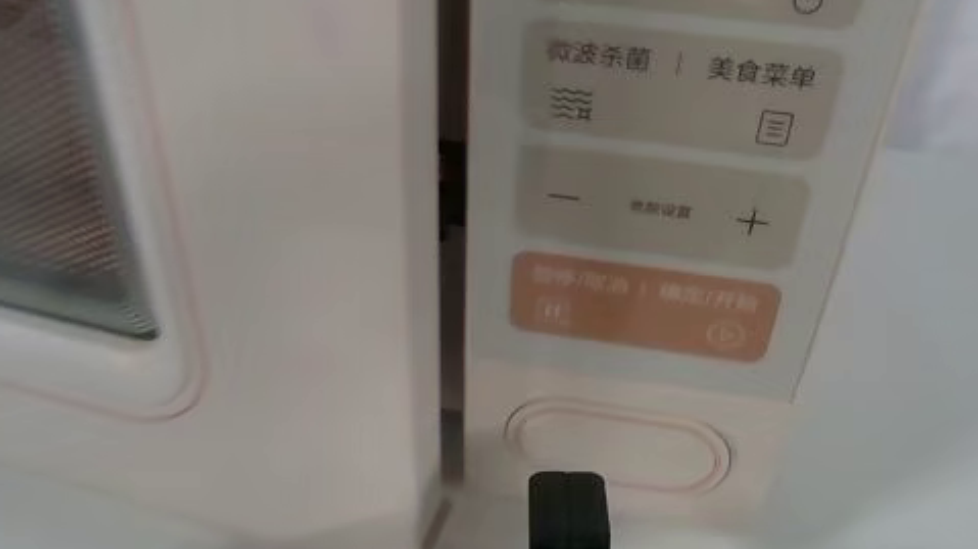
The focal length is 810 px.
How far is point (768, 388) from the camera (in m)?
0.187
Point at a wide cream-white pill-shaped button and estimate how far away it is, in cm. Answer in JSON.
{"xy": [613, 443], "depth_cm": 20.4}
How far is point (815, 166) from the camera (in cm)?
15.5
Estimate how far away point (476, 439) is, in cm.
21.4
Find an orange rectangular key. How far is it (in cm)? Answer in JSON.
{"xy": [644, 309], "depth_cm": 17.9}
